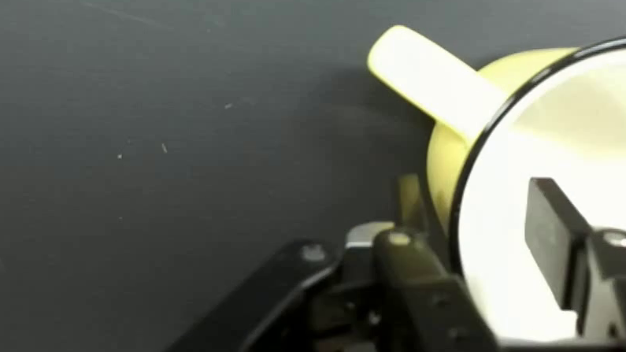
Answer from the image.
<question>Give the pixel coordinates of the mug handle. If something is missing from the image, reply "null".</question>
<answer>(436, 81)</answer>
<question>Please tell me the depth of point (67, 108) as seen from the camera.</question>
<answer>Point (67, 108) appears at a camera distance of 23.0 centimetres.</answer>
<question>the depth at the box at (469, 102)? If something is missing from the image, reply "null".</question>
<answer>null</answer>
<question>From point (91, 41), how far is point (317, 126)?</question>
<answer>Measured point to point, point (91, 41) and point (317, 126) are 9.0 centimetres apart.</answer>
